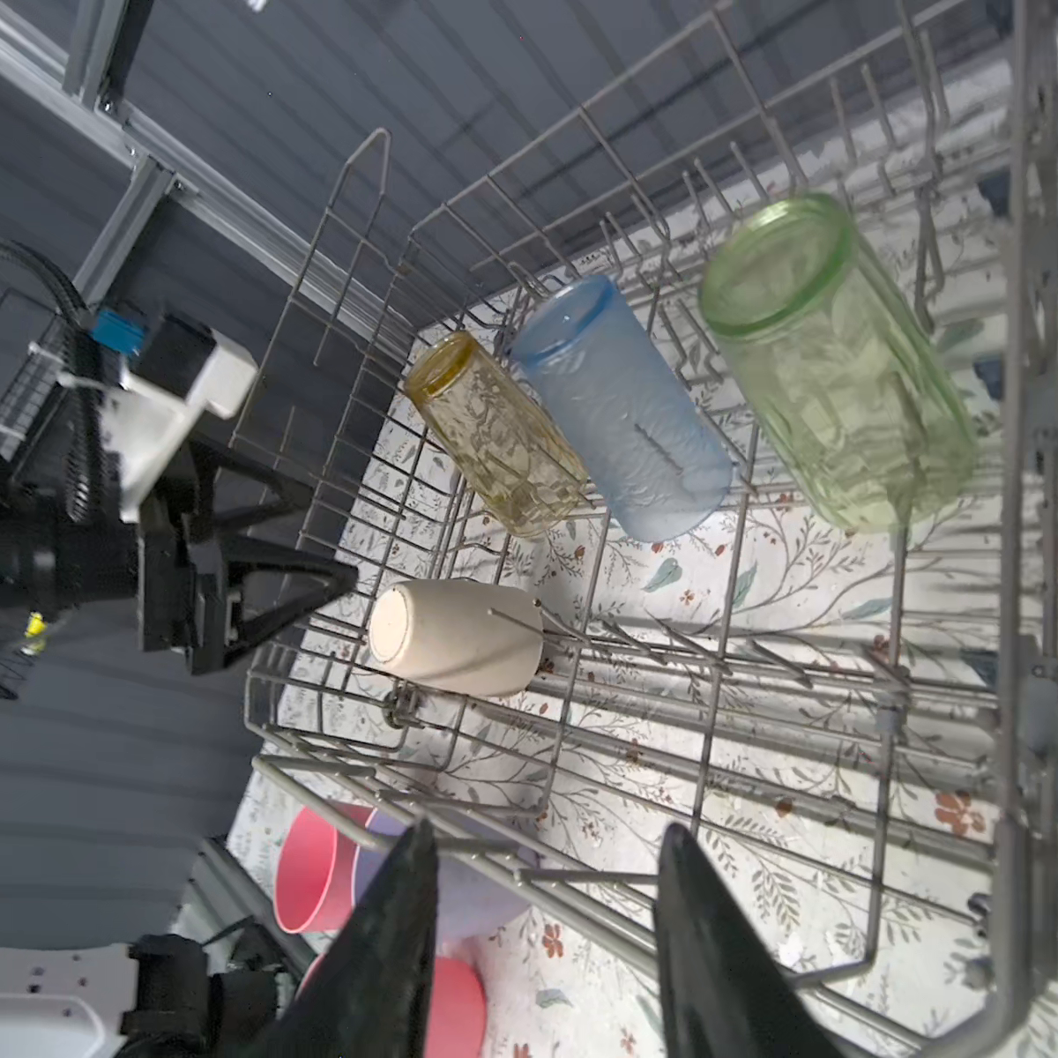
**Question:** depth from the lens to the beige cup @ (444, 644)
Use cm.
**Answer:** 37.3 centimeters

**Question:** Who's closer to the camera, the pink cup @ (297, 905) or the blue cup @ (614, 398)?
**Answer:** the blue cup

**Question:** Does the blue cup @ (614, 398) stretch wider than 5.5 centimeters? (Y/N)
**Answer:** Y

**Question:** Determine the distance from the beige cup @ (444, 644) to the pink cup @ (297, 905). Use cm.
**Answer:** 22.8 centimeters

